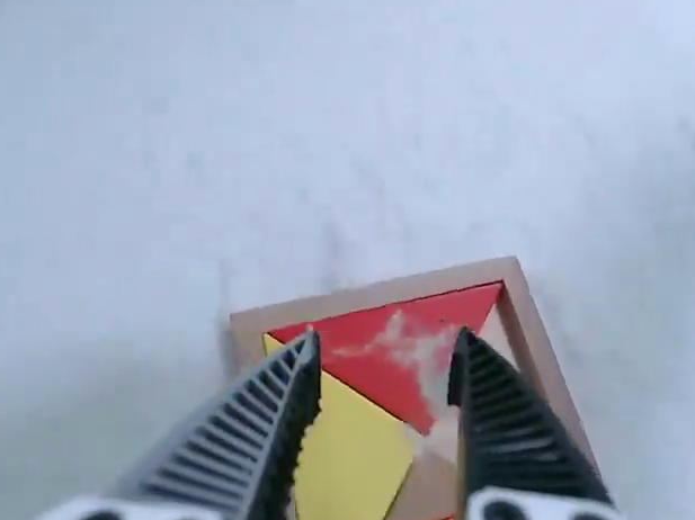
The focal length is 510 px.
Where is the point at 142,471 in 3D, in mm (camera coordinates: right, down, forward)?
(-33, 34, 81)

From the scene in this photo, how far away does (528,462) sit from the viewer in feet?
0.289

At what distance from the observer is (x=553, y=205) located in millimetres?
226

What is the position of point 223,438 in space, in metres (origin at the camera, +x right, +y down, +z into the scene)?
(-0.022, 0.031, 0.089)

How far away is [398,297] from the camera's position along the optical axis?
0.623 feet

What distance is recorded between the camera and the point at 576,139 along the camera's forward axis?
0.241 metres

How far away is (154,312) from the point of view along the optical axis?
18.5cm

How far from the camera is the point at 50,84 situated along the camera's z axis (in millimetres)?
214

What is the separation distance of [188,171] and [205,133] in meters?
0.019

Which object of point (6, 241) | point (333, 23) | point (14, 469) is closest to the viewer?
point (14, 469)

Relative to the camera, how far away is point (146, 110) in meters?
0.215

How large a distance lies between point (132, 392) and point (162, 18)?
16.7 cm

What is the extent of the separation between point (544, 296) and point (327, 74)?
137mm

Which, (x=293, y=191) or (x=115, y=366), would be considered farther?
(x=293, y=191)

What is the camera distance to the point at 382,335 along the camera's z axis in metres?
0.184

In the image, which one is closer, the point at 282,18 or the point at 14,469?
the point at 14,469

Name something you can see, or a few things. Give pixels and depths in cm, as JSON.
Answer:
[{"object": "red triangle", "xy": [393, 339], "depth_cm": 18.4}]

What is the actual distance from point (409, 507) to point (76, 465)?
0.352ft
